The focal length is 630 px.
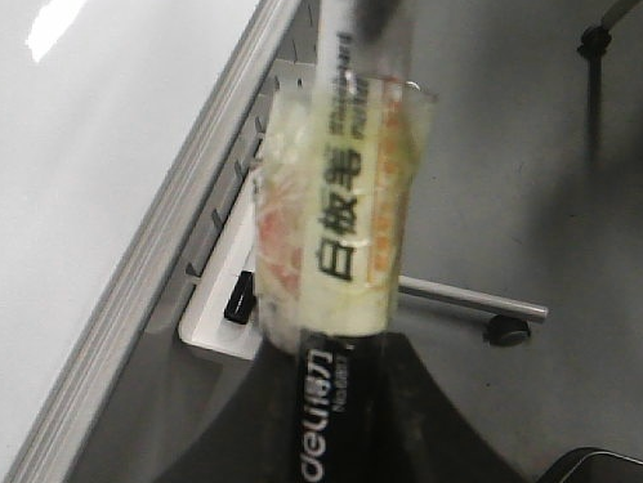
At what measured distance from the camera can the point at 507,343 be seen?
1.109m

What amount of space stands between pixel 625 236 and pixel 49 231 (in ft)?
3.881

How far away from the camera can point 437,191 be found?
1.268 meters

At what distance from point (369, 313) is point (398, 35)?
39mm

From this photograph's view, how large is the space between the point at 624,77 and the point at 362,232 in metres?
1.491

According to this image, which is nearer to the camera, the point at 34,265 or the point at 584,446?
the point at 34,265

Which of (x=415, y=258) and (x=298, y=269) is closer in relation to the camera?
(x=298, y=269)

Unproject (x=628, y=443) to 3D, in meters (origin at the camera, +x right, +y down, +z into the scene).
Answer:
(0.485, 0.318, 1.025)

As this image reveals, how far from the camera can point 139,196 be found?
0.811 ft

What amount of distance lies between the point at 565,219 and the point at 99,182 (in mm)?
1129

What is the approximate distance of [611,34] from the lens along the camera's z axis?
1.438 metres

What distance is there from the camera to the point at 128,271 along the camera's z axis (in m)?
0.242

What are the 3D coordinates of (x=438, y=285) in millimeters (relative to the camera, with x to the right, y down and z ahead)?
(209, 78, 1135)

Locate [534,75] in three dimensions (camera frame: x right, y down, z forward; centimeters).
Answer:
(47.6, -37.2, 139.5)

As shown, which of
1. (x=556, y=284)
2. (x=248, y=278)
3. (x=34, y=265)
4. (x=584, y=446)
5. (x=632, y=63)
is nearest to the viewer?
(x=34, y=265)

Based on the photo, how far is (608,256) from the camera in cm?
118.0

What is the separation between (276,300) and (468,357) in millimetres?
1053

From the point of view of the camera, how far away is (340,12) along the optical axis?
0.084m

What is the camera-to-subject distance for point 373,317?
9.2 centimetres

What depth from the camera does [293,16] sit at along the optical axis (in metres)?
0.310

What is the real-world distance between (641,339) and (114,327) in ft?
3.542

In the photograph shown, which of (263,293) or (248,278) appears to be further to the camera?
(248,278)

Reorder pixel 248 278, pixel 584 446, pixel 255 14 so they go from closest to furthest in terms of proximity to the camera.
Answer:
pixel 255 14
pixel 248 278
pixel 584 446
